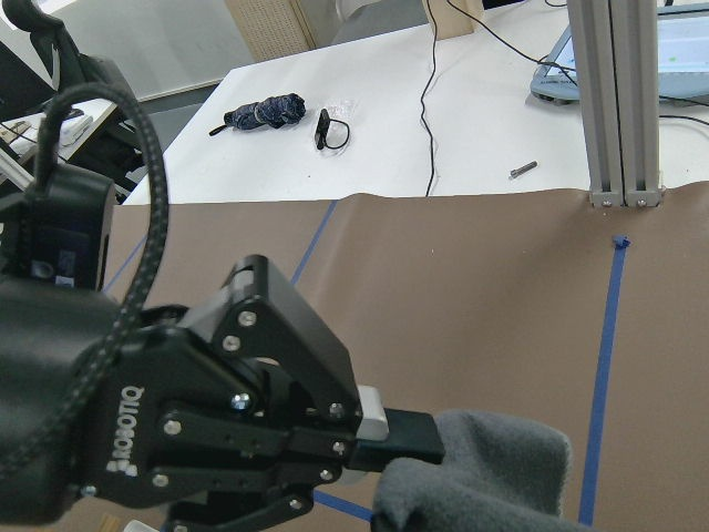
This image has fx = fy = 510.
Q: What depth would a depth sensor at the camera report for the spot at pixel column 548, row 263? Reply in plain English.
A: Looks like 21.8 in.
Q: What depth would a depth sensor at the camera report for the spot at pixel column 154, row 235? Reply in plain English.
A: Looks like 6.2 in.
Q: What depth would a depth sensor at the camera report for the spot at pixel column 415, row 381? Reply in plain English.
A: Looks like 21.0 in.
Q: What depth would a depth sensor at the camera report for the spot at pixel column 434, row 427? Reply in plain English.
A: Looks like 8.1 in.
